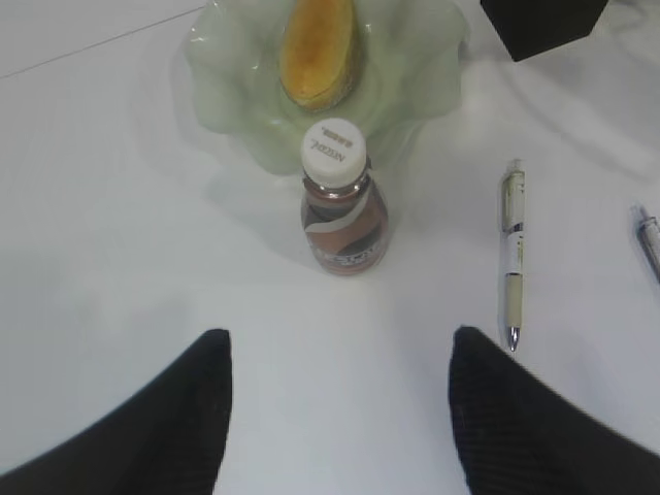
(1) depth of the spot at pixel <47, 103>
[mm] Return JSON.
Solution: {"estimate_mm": 463}
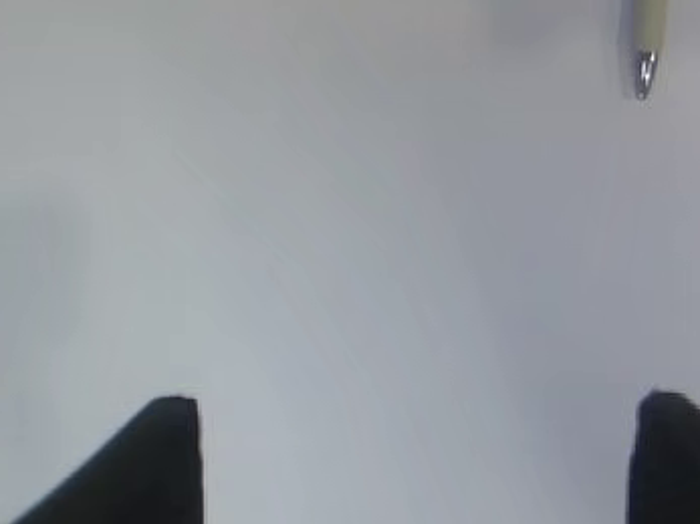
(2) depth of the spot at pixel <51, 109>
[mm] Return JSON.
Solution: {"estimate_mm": 362}
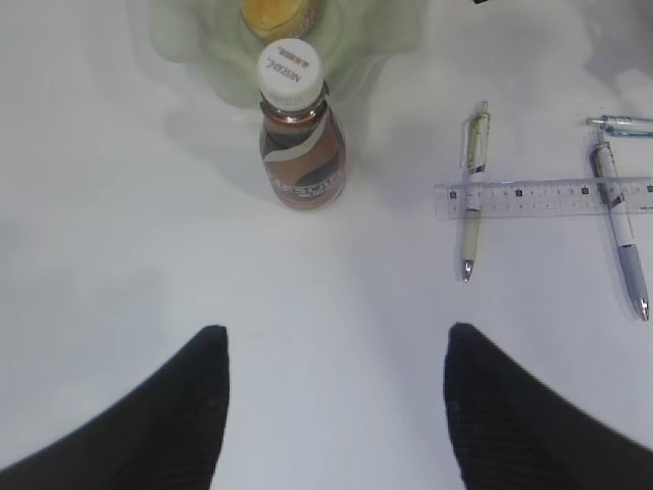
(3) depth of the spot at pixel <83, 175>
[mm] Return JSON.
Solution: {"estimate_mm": 406}
